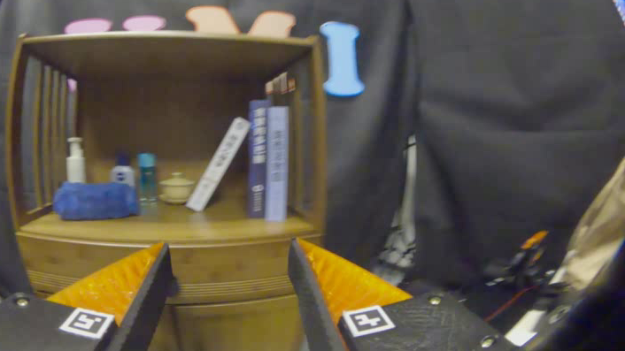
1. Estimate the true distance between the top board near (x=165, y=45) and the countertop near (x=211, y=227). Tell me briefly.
Somewhere around 427 millimeters.
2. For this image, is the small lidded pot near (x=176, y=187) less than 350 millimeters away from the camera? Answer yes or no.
No.
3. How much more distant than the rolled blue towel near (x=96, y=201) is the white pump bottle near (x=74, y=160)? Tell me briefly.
84 millimeters more distance.
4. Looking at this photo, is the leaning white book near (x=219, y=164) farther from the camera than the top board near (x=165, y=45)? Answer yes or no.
Yes.
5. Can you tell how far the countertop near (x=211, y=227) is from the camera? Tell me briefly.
Depth: 530 millimeters.
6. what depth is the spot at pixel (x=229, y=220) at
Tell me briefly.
It's 583 millimeters away.
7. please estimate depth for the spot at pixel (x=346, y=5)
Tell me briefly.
The camera is 1049 millimeters from the spot at pixel (x=346, y=5).
